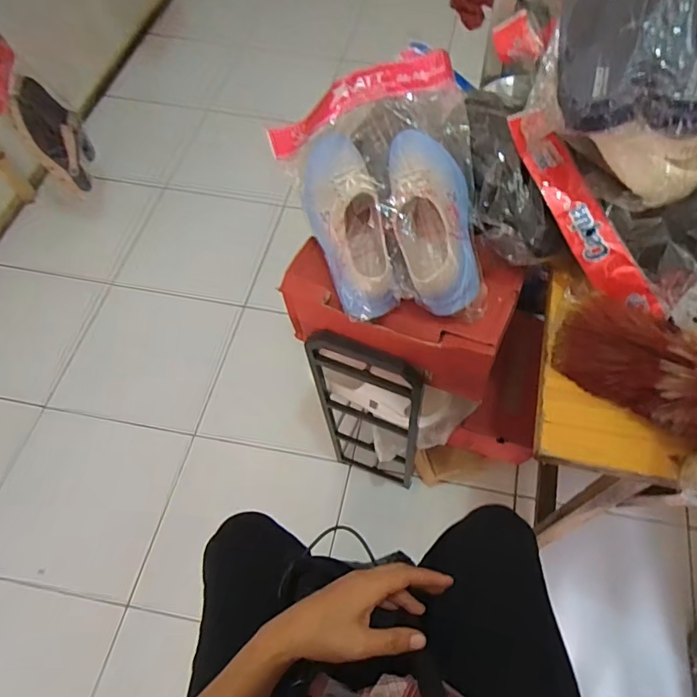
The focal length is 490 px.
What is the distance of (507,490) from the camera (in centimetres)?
115.7

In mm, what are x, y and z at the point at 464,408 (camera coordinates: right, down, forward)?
(237, 125, 960)

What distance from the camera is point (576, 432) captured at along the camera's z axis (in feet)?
1.74

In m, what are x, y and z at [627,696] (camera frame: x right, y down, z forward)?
(0.576, 0.718, 0.892)

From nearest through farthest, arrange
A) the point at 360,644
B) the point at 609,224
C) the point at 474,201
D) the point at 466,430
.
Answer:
the point at 360,644
the point at 609,224
the point at 474,201
the point at 466,430

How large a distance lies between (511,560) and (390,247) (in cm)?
43.7

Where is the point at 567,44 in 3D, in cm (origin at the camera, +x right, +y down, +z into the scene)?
(22.3, -29.9, 50.9)

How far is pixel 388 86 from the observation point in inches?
27.38

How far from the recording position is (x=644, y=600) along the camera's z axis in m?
0.98

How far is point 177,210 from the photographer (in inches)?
68.11

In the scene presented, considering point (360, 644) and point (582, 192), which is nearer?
point (360, 644)

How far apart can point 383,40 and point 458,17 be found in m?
0.38

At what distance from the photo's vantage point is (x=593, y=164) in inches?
22.92

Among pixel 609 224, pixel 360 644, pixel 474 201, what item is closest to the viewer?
pixel 360 644

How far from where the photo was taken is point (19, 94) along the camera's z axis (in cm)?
136.5

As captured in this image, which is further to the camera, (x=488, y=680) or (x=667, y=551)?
(x=667, y=551)

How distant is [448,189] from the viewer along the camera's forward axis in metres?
0.62

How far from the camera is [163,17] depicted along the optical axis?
237.2 cm

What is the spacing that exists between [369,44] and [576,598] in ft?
7.11

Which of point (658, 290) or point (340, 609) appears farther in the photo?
point (658, 290)

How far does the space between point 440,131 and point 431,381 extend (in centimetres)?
33.5

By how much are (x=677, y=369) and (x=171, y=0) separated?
8.901ft

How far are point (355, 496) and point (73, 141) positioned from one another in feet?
3.95
